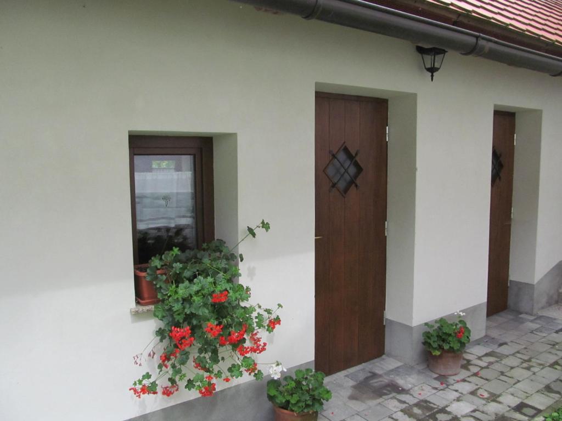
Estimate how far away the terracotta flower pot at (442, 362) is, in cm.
457.4
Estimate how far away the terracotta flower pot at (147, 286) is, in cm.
310.2
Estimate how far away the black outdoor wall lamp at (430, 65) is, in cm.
443.8
